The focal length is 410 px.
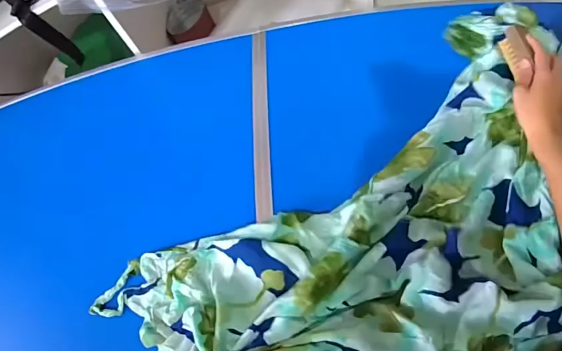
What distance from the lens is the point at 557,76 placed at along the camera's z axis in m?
0.39

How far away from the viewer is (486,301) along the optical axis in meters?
0.35

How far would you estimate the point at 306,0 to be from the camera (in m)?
0.85

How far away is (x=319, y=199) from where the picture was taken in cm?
48.5

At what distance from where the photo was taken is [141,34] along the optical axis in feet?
2.61

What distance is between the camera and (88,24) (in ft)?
2.56

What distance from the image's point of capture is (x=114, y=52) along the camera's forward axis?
2.713ft

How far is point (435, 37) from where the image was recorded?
51.7 centimetres

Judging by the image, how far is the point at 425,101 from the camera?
49.3 cm
